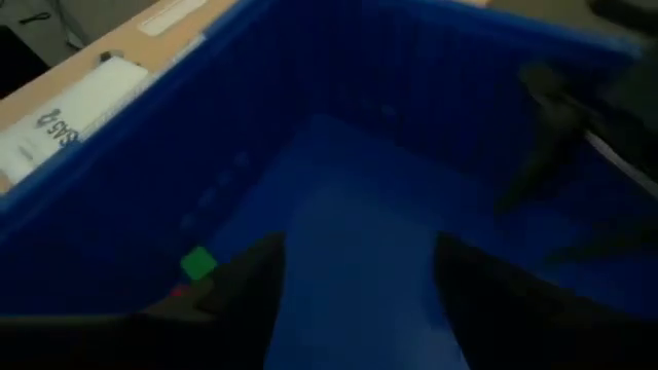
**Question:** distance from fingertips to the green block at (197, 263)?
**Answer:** 30.8 centimetres

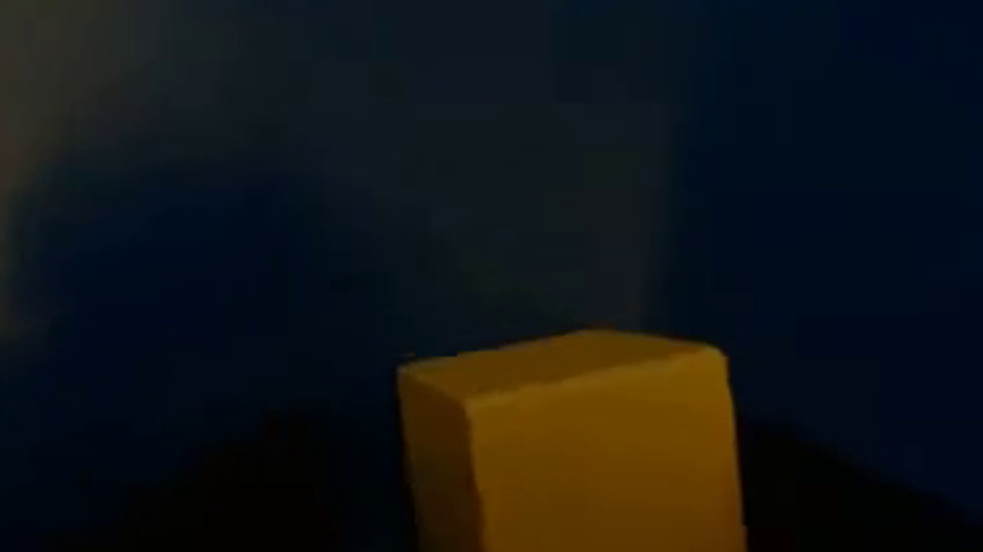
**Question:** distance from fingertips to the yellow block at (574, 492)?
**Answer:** 2.5 centimetres

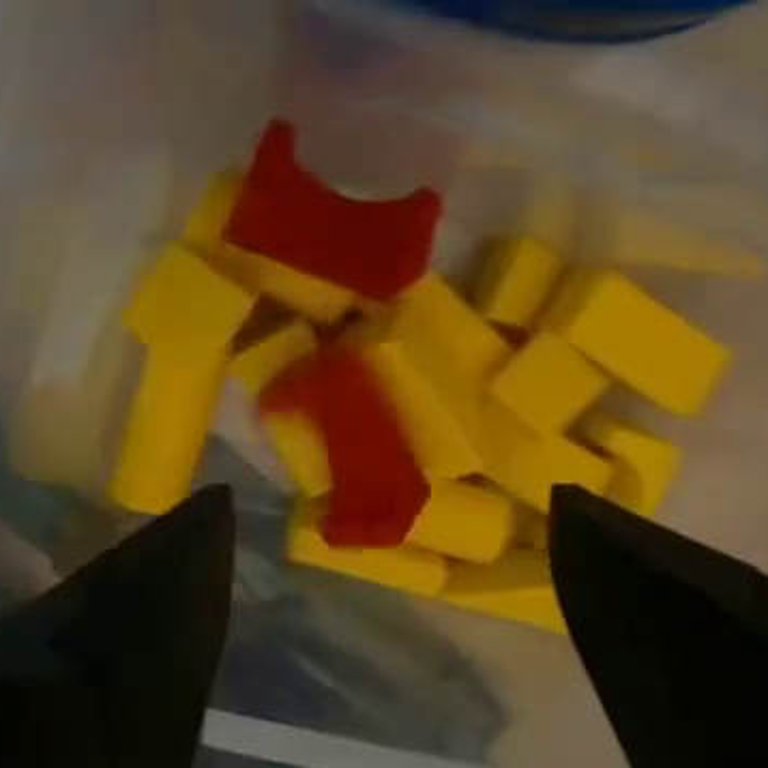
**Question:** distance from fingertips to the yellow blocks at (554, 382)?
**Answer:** 16.2 centimetres

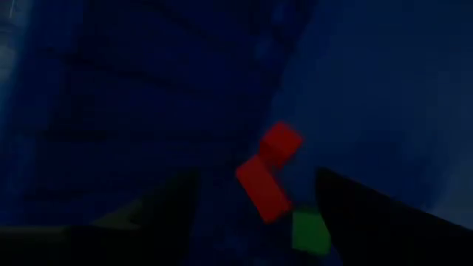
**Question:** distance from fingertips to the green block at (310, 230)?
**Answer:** 11.3 centimetres

